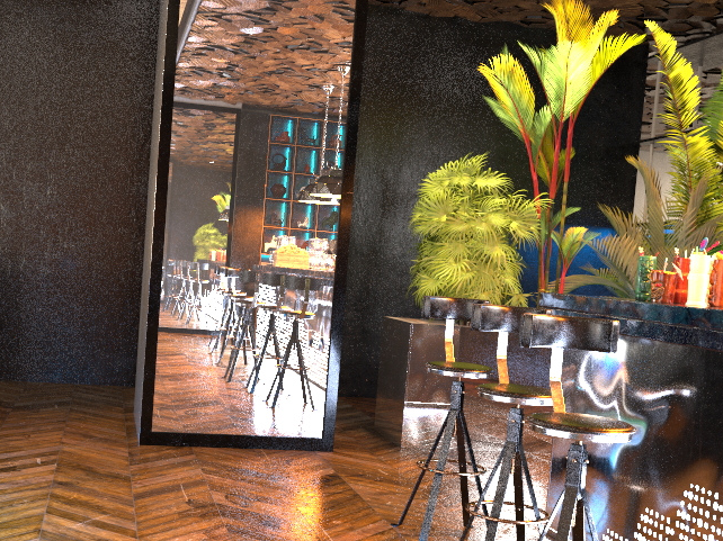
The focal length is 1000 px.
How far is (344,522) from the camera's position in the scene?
185 inches

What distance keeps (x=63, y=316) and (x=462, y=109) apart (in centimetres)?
415

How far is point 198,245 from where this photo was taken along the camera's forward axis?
20.6ft

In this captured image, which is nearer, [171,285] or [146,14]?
[171,285]

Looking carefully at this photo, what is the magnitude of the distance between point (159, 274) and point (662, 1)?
4.99m

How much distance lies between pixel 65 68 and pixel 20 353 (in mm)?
2515

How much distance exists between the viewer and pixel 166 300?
20.4ft

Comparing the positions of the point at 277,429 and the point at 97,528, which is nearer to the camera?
the point at 97,528

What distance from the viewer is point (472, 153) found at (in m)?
9.62

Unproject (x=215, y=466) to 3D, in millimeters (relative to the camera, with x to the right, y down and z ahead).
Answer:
(-849, 1141, 5736)

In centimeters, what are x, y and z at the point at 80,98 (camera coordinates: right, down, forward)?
(-245, -150, 872)

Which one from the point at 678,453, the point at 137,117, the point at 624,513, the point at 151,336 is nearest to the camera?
the point at 678,453

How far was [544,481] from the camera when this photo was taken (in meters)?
6.08

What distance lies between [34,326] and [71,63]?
2311mm

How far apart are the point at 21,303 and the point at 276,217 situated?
3.34m

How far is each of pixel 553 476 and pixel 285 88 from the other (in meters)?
3.03

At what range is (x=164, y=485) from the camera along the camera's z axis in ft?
16.9

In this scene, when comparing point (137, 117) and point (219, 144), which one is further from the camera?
point (137, 117)

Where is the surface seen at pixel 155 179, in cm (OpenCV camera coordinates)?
(-128, -57, 624)

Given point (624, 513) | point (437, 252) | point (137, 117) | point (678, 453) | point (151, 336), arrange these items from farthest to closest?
point (137, 117)
point (437, 252)
point (151, 336)
point (624, 513)
point (678, 453)

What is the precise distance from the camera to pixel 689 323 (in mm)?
3612

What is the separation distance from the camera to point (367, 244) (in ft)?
30.8

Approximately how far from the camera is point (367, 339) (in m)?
9.41
